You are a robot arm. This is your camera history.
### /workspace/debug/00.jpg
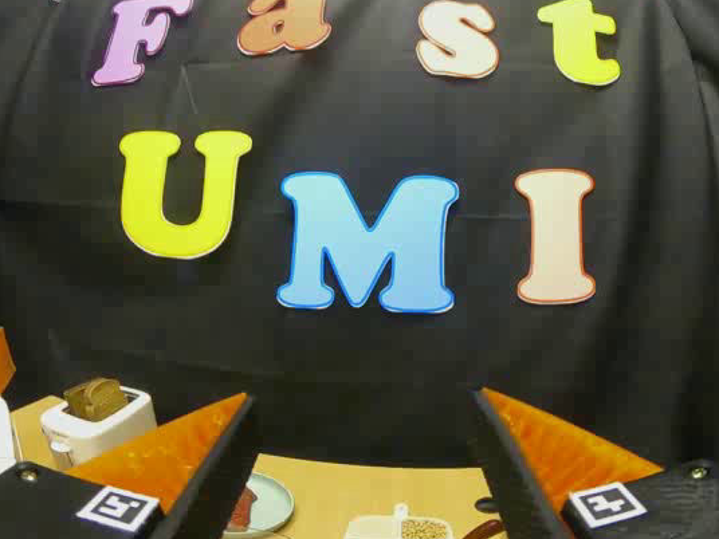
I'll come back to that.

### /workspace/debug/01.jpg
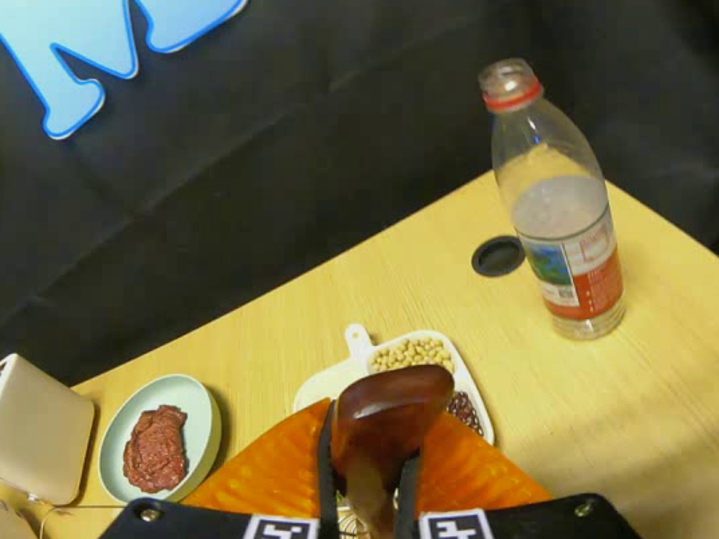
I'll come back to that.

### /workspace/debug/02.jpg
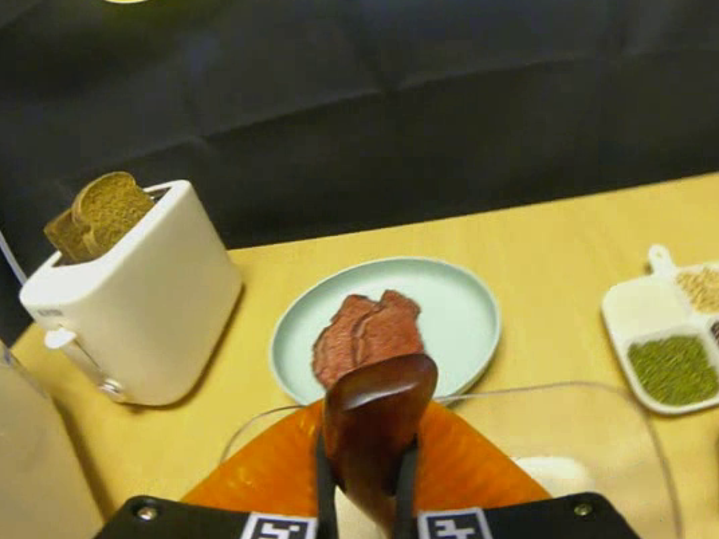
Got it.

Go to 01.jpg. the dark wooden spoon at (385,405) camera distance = 8.9 cm
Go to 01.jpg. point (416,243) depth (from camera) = 48.3 cm
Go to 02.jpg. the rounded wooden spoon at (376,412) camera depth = 9.2 cm
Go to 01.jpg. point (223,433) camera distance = 41.1 cm
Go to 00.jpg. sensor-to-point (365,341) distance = 86.1 cm
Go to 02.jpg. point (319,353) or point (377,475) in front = Point (377,475)
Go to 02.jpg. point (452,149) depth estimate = 58.7 cm
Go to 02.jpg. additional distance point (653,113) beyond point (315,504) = 42.1 cm
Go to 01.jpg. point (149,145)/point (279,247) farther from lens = Point (279,247)
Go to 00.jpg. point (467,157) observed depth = 84.1 cm
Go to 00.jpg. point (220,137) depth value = 85.9 cm
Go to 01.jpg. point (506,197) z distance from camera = 22.2 cm
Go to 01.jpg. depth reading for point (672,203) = 51.9 cm
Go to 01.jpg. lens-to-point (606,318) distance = 25.8 cm
